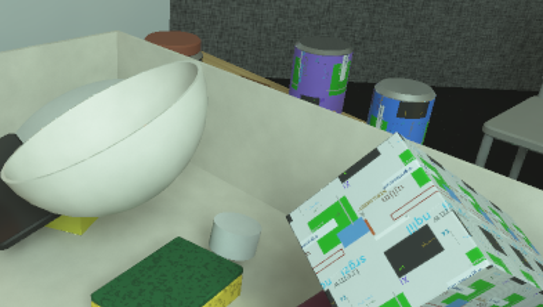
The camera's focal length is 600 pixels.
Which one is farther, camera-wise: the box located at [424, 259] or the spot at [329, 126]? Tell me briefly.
My answer is the spot at [329, 126].
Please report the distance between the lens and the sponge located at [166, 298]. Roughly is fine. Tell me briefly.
About 42 cm.
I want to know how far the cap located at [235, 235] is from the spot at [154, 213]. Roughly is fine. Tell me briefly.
I get 14 cm.
